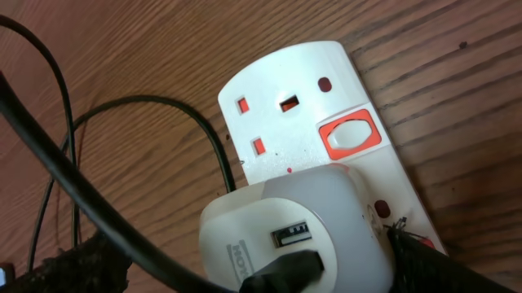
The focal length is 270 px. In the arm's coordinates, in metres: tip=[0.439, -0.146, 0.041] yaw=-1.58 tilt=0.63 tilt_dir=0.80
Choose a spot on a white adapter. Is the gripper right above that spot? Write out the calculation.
White adapter: pixel (342, 207)
Going straight down, the gripper lands at: (258, 242)
Error right in the image ≈ 0.030 m
Error up in the image ≈ 0.017 m
Image right, in the arm's axes = (cos(yaw), sin(yaw)) = (cos(-1.58), sin(-1.58)) = (-0.009, -1.000)
Image up, in the arm's axes = (-sin(yaw), cos(yaw)) = (1.000, -0.009)
Move = error right × image right + error up × image up = 0.030 × (-0.009, -1.000) + 0.017 × (1.000, -0.009) = (0.017, -0.030) m
Target = tip + move = (0.439, -0.146) + (0.017, -0.030) = (0.456, -0.176) m
Distance to move = √(0.017² + (-0.030)²) = 0.034 m
Lined up (within 0.02 m)? 0.034 ≥ 0.02, so no
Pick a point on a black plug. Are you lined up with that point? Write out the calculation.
Black plug: pixel (285, 273)
Going straight down, the gripper lands at: (258, 242)
Error right in the image ≈ 0.019 m
Error up in the image ≈ 0.003 m
Image right, in the arm's axes = (cos(yaw), sin(yaw)) = (cos(-1.58), sin(-1.58)) = (-0.009, -1.000)
Image up, in the arm's axes = (-sin(yaw), cos(yaw)) = (1.000, -0.009)
Move = error right × image right + error up × image up = 0.019 × (-0.009, -1.000) + 0.003 × (1.000, -0.009) = (0.003, -0.019) m
Target = tip + move = (0.439, -0.146) + (0.003, -0.019) = (0.442, -0.165) m
Distance to move = √(0.003² + (-0.019)²) = 0.019 m
Lined up (within 0.02 m)? 0.019 < 0.02, so yes
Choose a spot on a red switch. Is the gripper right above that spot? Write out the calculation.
Red switch: pixel (351, 136)
Going straight down, the gripper lands at: (258, 242)
Error right in the image ≈ 0.027 m
Error up in the image ≈ 0.038 m
Image right, in the arm's axes = (cos(yaw), sin(yaw)) = (cos(-1.58), sin(-1.58)) = (-0.009, -1.000)
Image up, in the arm's axes = (-sin(yaw), cos(yaw)) = (1.000, -0.009)
Move = error right × image right + error up × image up = 0.027 × (-0.009, -1.000) + 0.038 × (1.000, -0.009) = (0.038, -0.027) m
Target = tip + move = (0.439, -0.146) + (0.038, -0.027) = (0.477, -0.173) m
Distance to move = √(0.038² + (-0.027)²) = 0.047 m
Lined up (within 0.02 m)? 0.047 ≥ 0.02, so no
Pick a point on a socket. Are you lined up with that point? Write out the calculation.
Socket: pixel (277, 89)
Going straight down, the gripper lands at: (258, 242)
Error right in the image ≈ -0.005 m (measured in the arm's xy plane; from this camera angle, the point appears right of the landing spot)
Error up in the image ≈ 0.060 m
Image right, in the arm's axes = (cos(yaw), sin(yaw)) = (cos(-1.58), sin(-1.58)) = (-0.009, -1.000)
Image up, in the arm's axes = (-sin(yaw), cos(yaw)) = (1.000, -0.009)
Move = error right × image right + error up × image up = -0.005 × (-0.009, -1.000) + 0.060 × (1.000, -0.009) = (0.060, 0.004) m
Target = tip + move = (0.439, -0.146) + (0.060, 0.004) = (0.499, -0.142) m
Distance to move = √(0.060² + 0.004²) = 0.060 m
Lined up (within 0.02 m)? 0.060 ≥ 0.02, so no
